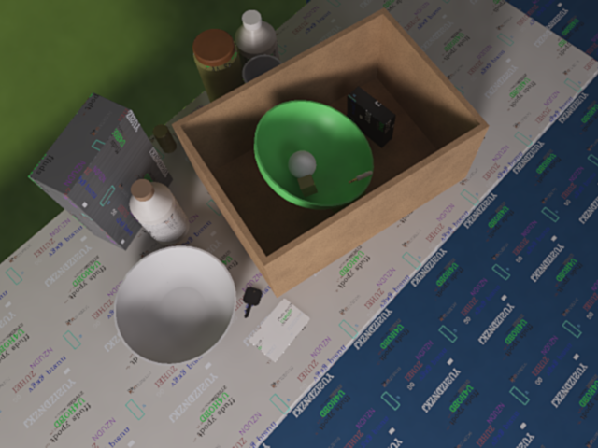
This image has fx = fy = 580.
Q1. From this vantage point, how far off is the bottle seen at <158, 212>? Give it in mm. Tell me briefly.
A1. 870 mm, roughly.

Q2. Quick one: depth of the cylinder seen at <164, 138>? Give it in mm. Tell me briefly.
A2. Somewhere near 990 mm.

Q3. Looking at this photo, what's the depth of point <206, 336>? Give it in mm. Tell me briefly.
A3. Its depth is about 901 mm.

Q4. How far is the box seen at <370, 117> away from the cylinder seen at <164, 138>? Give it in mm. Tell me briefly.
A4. Approximately 346 mm.

